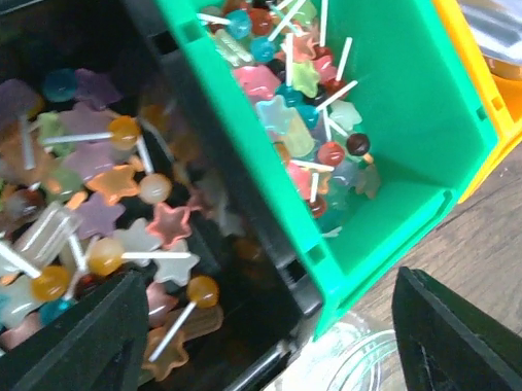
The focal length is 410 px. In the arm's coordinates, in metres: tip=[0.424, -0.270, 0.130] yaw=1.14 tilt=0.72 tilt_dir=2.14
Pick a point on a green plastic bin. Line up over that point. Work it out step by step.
Green plastic bin: pixel (427, 126)
Spot straight below the gripper: (175, 254)
Gap right in the picture ≈ 0.122 m
Gap up in the picture ≈ 0.064 m
Picture right, in the arm's axes = (cos(yaw), sin(yaw)) = (cos(1.14), sin(1.14)) = (0.418, 0.909)
Picture up, in the arm's axes = (-sin(yaw), cos(yaw)) = (-0.909, 0.418)
Move = gap right × picture right + gap up × picture up = 0.122 × (0.418, 0.909) + 0.064 × (-0.909, 0.418) = (-0.007, 0.138) m
Target = tip + move = (0.424, -0.270) + (-0.007, 0.138) = (0.417, -0.132) m
Length of the move = √((-0.007)² + 0.138²) = 0.138 m
Lined up to begin with (within 0.02 m)? 0.138 ≥ 0.02, so no
